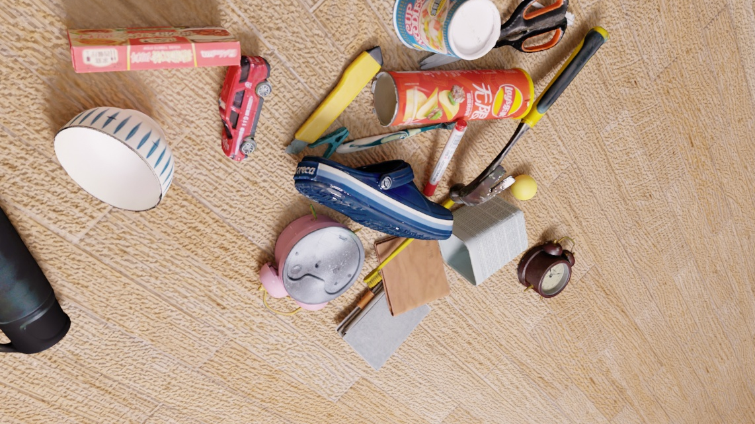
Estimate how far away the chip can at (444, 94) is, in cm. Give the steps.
Edges: (373, 99), (534, 95)
Physical size parallel to the image plane ≈ 21.1 cm
Apparent size = √((534 - 373)² + (99 - 95)²) = 161 px
Focal length ≈ 610 px
Depth = focal length × physical size / apparent size = 610 × 21.1 / 161 = 79.9 cm
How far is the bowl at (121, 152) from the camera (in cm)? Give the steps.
Edges: (57, 158), (173, 158)
Physical size parallel to the image plane ≈ 12.0 cm
Apparent size = 173 - 57 = 116 px
Depth = focal length × physical size / apparent size = 610 × 12.0 / 116 = 63.1 cm
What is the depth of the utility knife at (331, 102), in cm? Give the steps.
Edges: (380, 48), (287, 153)
Physical size parallel to the image plane ≈ 17.4 cm
Apparent size = √((380 - 287)² + (153 - 48)²) = 140 px
Depth = focal length × physical size / apparent size = 610 × 17.4 / 140 = 75.8 cm
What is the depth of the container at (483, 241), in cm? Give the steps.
Edges: (445, 263), (519, 209)
Physical size parallel to the image plane ≈ 14.0 cm
Apparent size = √((519 - 445)² + (263 - 209)²) = 92 px
Depth = focal length × physical size / apparent size = 610 × 14.0 / 92 = 92.8 cm
